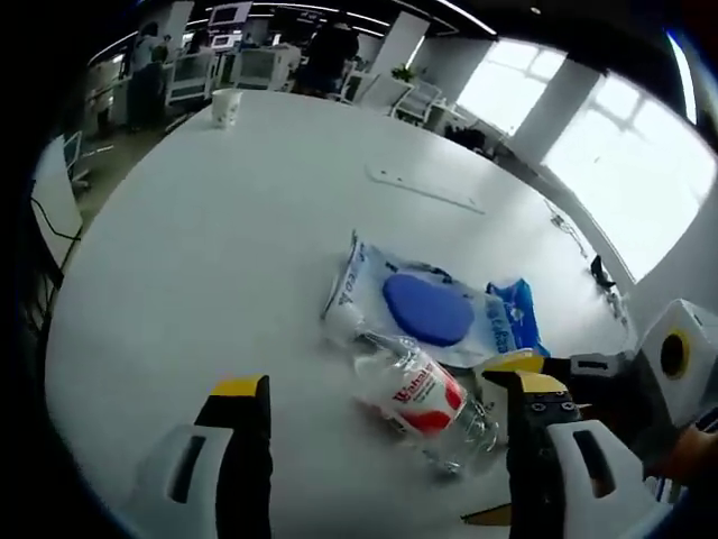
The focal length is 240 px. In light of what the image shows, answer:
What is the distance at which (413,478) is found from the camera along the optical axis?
0.14 m

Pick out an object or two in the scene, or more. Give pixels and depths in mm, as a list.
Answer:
- white table (202, 259): 183 mm

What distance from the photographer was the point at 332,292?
8.11 inches

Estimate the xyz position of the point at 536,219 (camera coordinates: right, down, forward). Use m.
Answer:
(0.587, -0.212, 0.741)

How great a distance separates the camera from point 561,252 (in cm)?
66.4

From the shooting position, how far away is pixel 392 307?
0.752ft

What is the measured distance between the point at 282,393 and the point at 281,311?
2.79 inches

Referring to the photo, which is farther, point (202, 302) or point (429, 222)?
point (429, 222)

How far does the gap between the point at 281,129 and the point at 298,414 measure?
1.689 ft

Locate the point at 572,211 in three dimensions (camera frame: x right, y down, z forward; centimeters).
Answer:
(193.2, -64.8, 175.6)

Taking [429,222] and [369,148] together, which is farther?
[369,148]

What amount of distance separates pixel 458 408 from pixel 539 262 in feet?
1.65

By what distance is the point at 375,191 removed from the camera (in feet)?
1.22

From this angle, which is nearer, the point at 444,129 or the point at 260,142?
the point at 260,142

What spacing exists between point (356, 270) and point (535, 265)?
0.45 metres

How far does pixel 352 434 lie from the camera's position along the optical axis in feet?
0.50

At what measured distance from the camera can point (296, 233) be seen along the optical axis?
0.25m

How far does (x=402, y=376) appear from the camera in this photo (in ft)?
0.47
